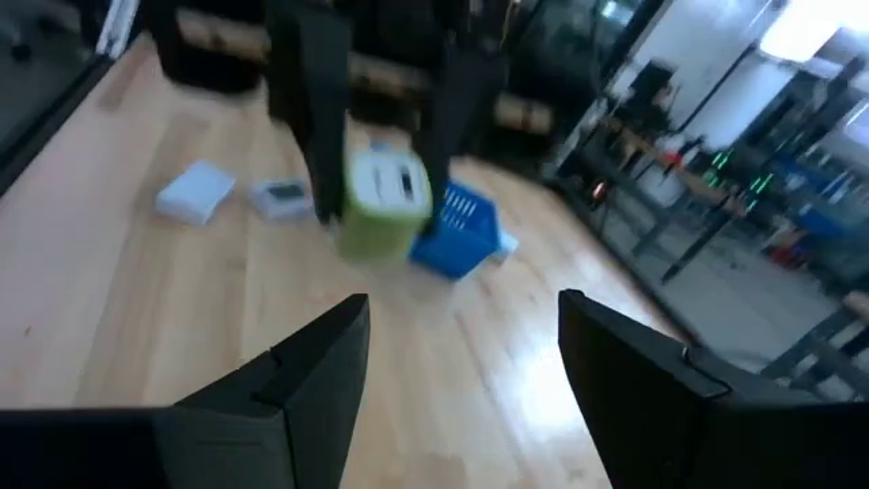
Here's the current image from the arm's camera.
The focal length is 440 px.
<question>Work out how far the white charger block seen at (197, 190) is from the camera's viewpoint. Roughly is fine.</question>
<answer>The camera is 33 cm from the white charger block seen at (197, 190).</answer>
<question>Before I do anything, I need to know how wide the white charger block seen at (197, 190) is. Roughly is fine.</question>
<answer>4 cm or so.</answer>
